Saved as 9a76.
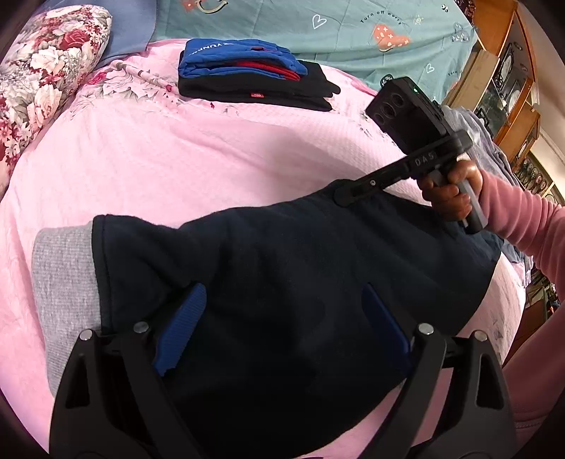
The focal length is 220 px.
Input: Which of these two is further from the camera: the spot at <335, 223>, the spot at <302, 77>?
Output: the spot at <302, 77>
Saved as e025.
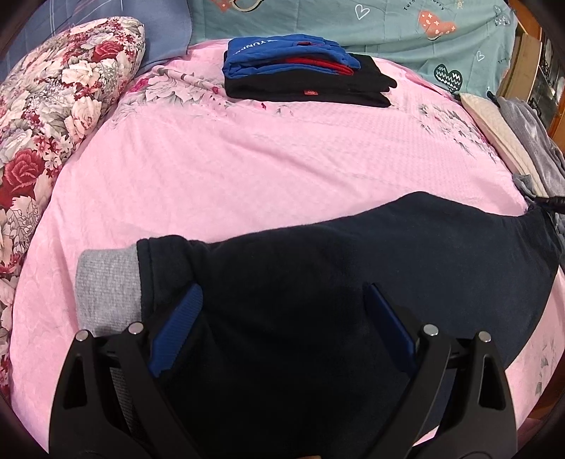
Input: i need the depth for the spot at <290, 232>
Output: 14.2cm
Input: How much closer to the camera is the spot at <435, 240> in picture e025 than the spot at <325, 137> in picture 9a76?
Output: 17.0cm
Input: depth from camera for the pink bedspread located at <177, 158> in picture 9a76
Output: 19.1cm
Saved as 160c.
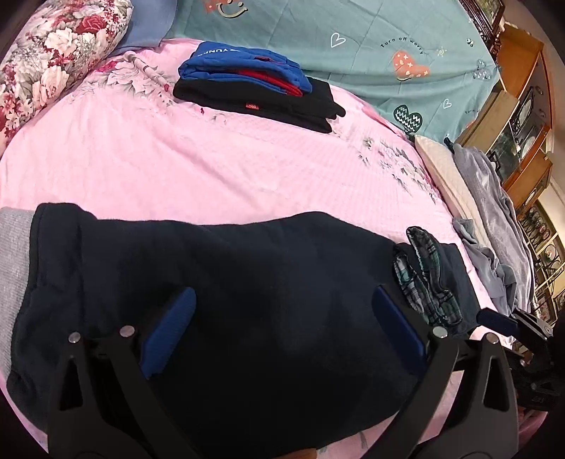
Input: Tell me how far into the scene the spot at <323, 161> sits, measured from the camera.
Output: 30.8cm
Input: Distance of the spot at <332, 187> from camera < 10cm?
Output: no
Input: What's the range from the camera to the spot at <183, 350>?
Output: 9.3cm
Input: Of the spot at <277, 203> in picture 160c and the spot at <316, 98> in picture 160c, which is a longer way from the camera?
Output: the spot at <316, 98> in picture 160c
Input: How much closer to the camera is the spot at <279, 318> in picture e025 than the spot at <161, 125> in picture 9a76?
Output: 9.4cm
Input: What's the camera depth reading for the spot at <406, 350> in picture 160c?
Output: 6.6cm
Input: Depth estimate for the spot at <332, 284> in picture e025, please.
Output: 12.6cm
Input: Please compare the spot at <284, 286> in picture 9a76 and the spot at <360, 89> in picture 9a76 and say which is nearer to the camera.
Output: the spot at <284, 286> in picture 9a76
